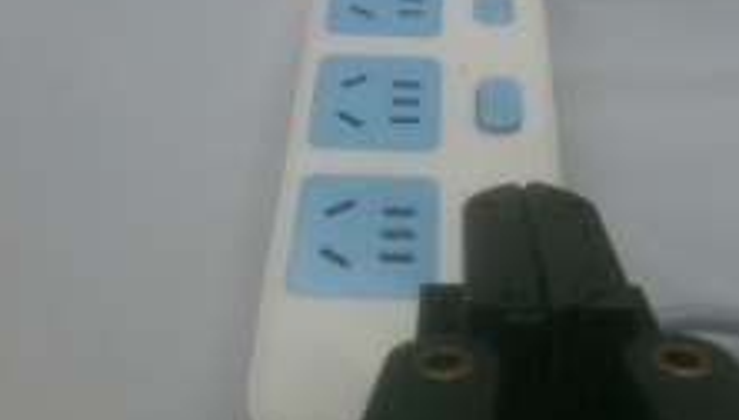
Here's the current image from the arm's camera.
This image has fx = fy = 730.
Question: When you look at this picture and think about how far things are from the camera, which would you say is nearer, the power strip at 407,181 or pixel 697,48? Use a full sentence.
Answer: In this photo, of the power strip at 407,181 and pixel 697,48, the one closer to the camera is the power strip at 407,181.

Question: Check whether the distance from the camera to pixel 231,148 is below 45 cm.
Answer: Yes

Question: Report the depth value at pixel 337,105. Use centimeters. Roughly is fine. Use a full sentence.
Answer: Seen from the camera, pixel 337,105 lies at a depth of 20 cm.

Question: How far off is the power strip at 407,181 from pixel 494,138 (centimeters)? Roughly is fine. Use a full sentence.
Answer: Between pixel 494,138 and the power strip at 407,181, the distance is 3 cm.

Question: Check whether the distance from the camera to pixel 301,318 is below 30 cm.
Answer: Yes

